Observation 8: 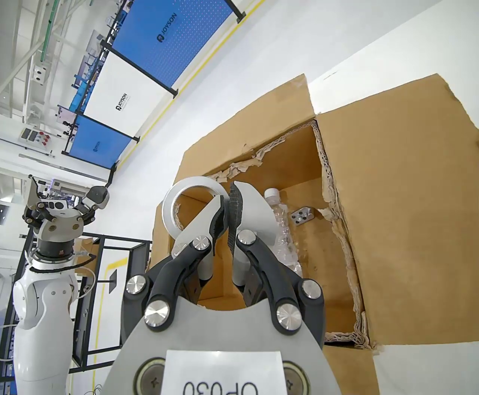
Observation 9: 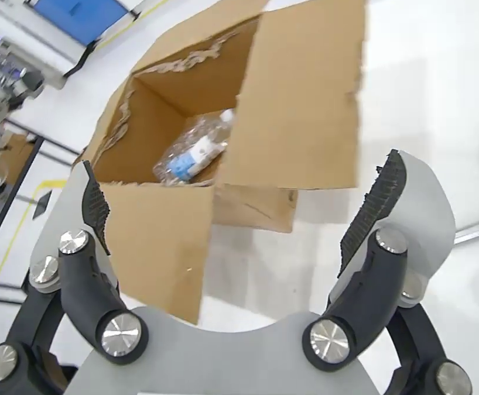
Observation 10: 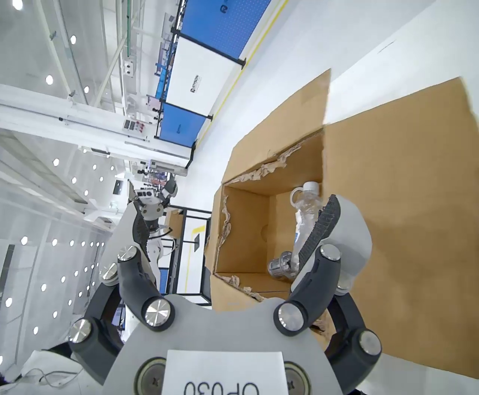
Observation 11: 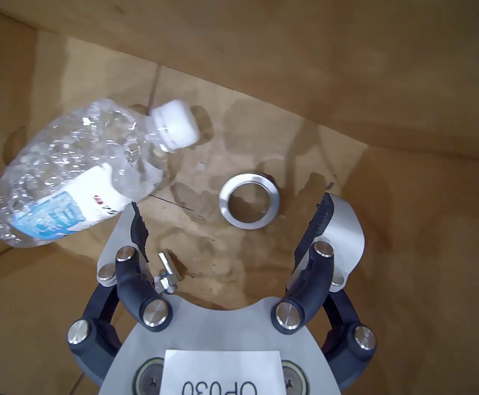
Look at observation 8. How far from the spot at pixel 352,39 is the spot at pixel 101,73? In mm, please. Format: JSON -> {"value_mm": 3075}
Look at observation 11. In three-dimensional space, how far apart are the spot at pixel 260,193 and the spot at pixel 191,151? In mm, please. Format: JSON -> {"value_mm": 238}
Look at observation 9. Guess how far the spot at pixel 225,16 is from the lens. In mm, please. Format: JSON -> {"value_mm": 385}
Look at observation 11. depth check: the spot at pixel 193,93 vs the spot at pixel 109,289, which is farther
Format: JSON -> {"value": "spot at pixel 193,93"}
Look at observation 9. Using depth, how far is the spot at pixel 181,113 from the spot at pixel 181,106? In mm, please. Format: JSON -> {"value_mm": 28}
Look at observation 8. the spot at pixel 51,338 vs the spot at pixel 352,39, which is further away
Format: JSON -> {"value": "spot at pixel 352,39"}
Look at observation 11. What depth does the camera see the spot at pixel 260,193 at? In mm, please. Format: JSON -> {"value_mm": 534}
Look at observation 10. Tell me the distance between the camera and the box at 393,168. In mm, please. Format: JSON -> {"value_mm": 154}
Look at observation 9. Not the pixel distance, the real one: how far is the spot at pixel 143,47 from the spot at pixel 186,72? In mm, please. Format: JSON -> {"value_mm": 2806}
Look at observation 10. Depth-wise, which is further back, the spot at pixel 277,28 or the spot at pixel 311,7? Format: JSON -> {"value": "spot at pixel 277,28"}
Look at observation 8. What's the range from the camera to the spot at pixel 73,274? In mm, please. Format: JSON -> {"value_mm": 351}
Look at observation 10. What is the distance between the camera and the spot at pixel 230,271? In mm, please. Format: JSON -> {"value_mm": 459}
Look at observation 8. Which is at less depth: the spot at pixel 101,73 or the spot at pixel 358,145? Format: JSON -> {"value": "spot at pixel 358,145"}
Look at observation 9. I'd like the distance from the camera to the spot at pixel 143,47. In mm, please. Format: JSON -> {"value_mm": 2725}
